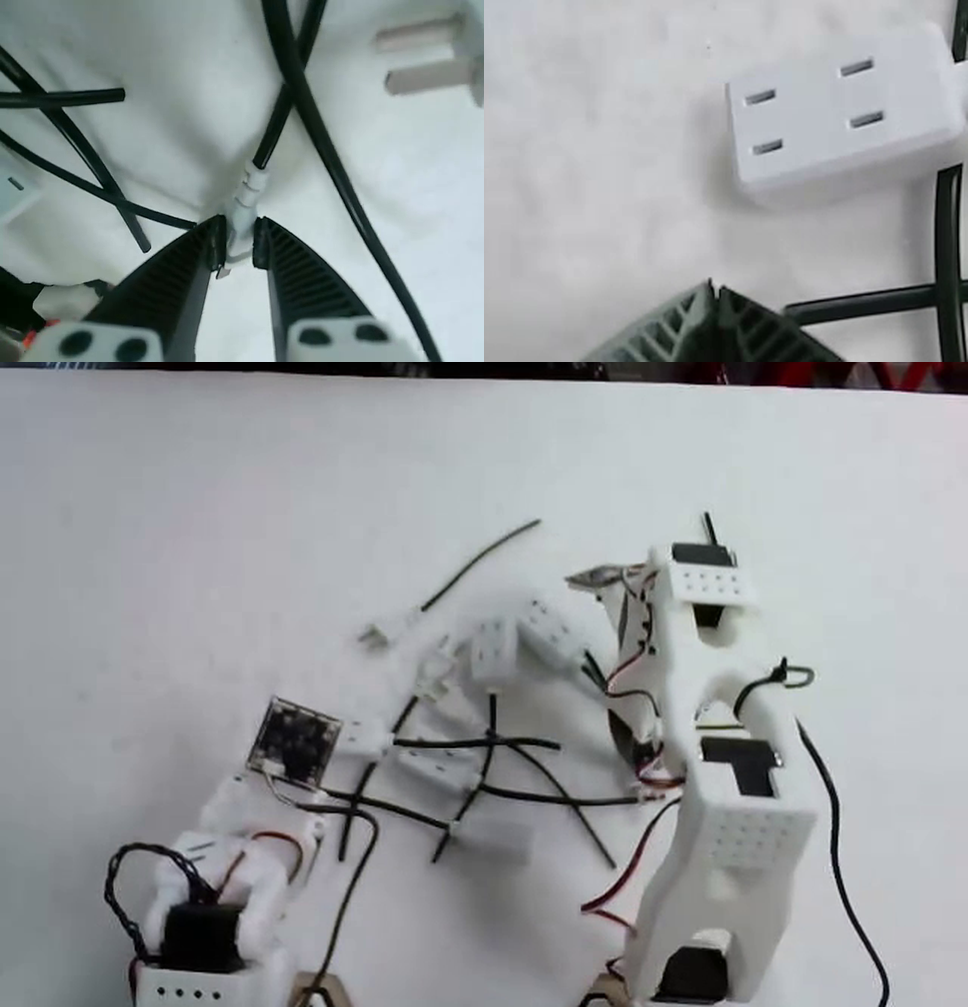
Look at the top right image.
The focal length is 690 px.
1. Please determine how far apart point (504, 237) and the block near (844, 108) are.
0.080 metres
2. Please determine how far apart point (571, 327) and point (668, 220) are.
0.031 metres
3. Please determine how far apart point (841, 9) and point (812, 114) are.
0.029 metres
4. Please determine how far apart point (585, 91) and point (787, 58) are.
0.047 metres
